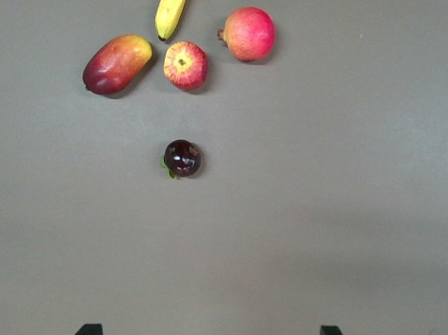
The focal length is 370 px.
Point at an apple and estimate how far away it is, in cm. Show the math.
Pixel: (185, 65)
Opposite edges: (181, 89), (190, 42)
Apparent span = √((190 - 181)² + (89 - 42)²) = 48 px
True span ≈ 7.1 cm
Distance from the camera = focal length × true span / apparent span = 370 × 7.1 / 48 = 54.7 cm
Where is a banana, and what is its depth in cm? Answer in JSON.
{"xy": [174, 3], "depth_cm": 57.0}
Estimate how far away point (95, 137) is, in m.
0.639
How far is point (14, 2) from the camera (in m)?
0.615
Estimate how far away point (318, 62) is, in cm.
60.2
